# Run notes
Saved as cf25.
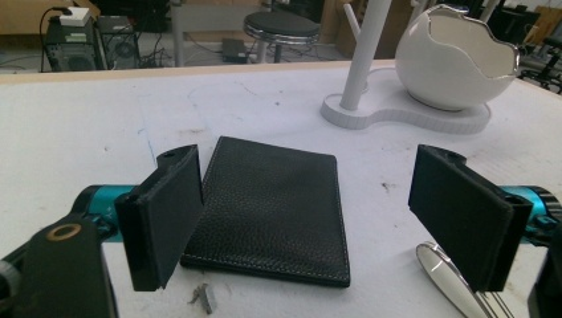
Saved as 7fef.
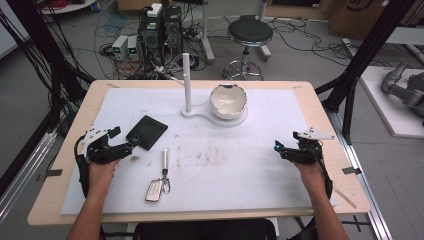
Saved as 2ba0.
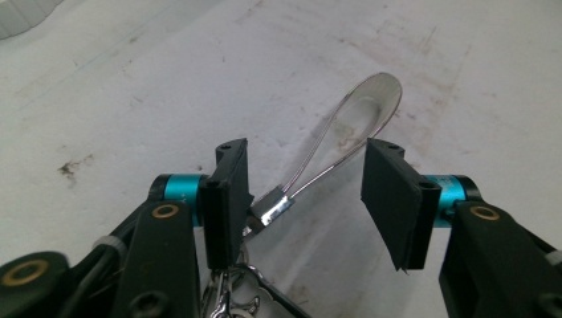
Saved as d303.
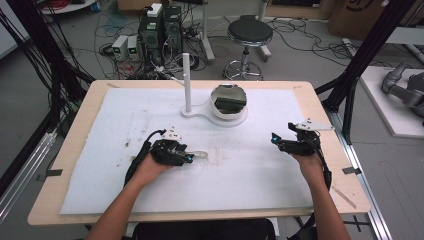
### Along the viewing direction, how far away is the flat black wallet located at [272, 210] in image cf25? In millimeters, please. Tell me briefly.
Maybe 194 mm.

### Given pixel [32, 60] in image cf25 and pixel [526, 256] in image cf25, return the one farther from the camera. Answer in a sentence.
Pixel [32, 60] in image cf25 lies farther out.

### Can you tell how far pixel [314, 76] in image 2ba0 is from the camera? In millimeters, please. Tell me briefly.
Maybe 151 mm.

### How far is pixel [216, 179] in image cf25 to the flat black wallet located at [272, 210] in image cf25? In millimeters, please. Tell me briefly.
Just about 48 mm.

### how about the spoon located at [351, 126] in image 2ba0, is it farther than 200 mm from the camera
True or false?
false

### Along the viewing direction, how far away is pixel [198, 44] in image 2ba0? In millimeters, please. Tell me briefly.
Maybe 154 mm.

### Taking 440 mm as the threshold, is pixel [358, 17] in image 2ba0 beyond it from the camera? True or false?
false

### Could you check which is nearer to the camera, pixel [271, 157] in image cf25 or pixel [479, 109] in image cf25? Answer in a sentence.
Pixel [271, 157] in image cf25 is in front.

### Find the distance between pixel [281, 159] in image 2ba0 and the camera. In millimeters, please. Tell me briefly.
Maybe 126 mm.

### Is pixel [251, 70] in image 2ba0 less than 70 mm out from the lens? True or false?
false

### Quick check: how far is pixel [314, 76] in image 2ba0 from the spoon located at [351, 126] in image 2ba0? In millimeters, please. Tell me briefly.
Around 35 mm, point to point.

